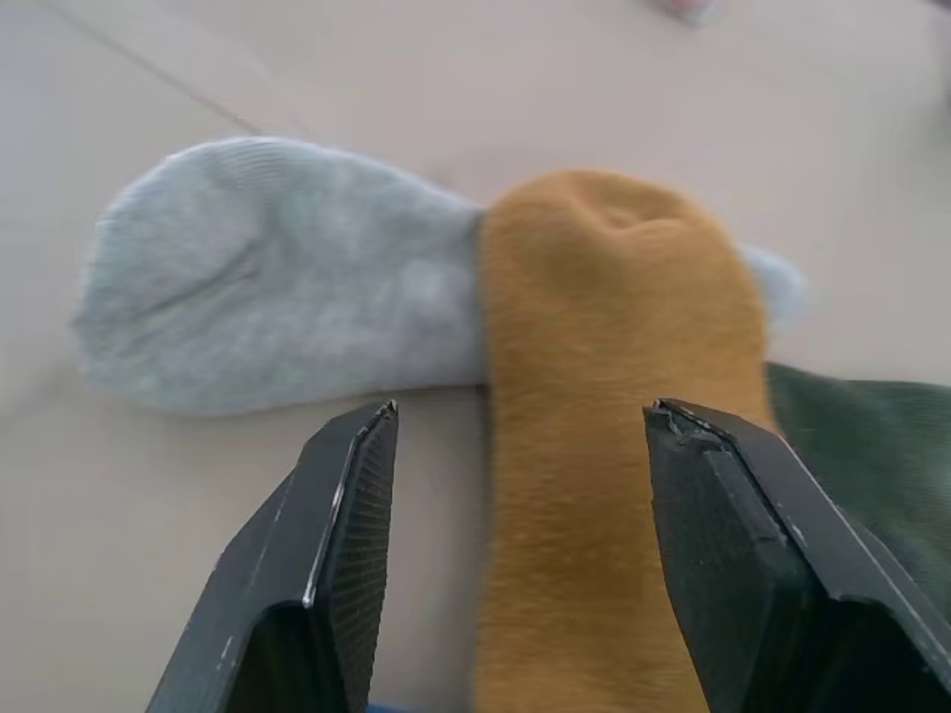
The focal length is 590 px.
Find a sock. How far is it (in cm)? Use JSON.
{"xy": [269, 274], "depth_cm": 13.8}
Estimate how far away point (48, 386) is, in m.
0.133
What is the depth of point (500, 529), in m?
0.113
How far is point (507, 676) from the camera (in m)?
0.100
